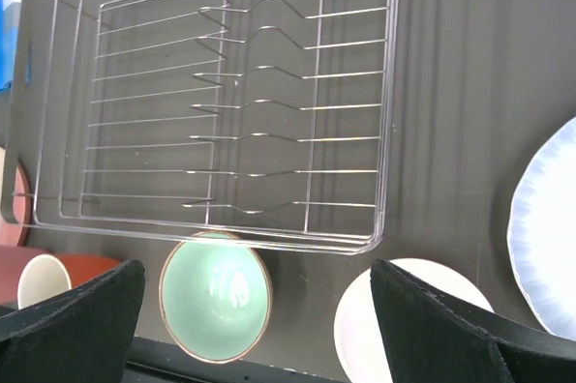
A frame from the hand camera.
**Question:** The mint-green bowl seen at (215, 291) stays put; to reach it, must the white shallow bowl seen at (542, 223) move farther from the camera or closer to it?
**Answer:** farther

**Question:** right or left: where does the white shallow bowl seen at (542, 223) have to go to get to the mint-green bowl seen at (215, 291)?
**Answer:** left

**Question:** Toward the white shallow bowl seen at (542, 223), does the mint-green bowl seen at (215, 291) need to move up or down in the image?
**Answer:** up

